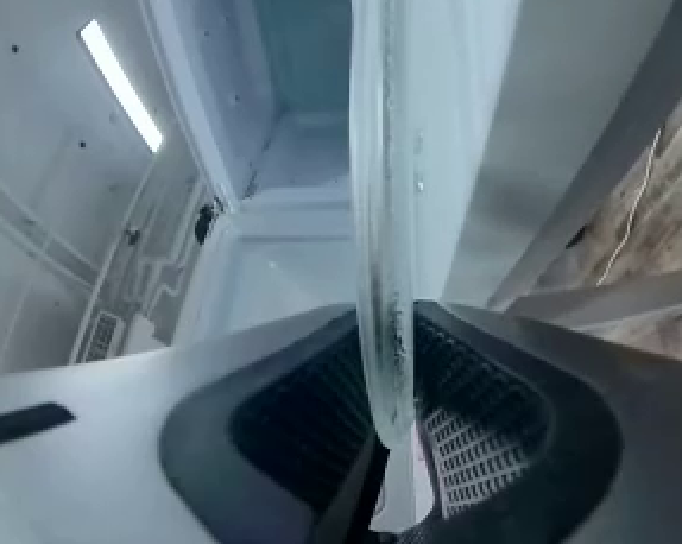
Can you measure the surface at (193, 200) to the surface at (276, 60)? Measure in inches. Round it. 135 in
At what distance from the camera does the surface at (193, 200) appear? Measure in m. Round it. 3.65 m
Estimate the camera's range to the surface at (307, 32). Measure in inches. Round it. 19 in
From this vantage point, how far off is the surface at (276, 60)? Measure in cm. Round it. 53 cm
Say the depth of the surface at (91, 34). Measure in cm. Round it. 191 cm
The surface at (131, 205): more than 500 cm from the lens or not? no
